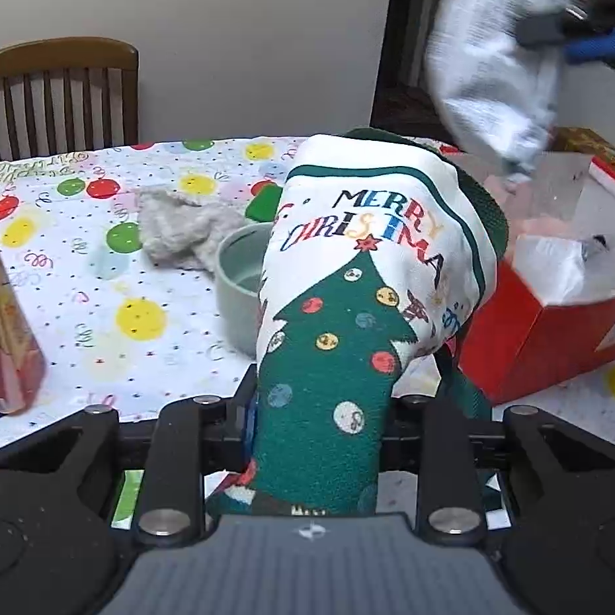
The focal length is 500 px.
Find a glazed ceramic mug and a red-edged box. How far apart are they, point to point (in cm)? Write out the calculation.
Glazed ceramic mug: at (239, 256), depth: about 37.0 cm
Red-edged box: at (522, 346), depth: about 29.9 cm
Offset in the image plane: about 20.0 cm
Depth offset = 37.0 - 29.9 = 7.1 cm
Distance = sqrt(offset in the image plane^2 + depth offset^2) = sqrt(20.0^2 + 7.1^2) = 21.2 cm
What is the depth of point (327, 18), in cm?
123.5
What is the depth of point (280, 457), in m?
0.088
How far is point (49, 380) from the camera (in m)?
0.319
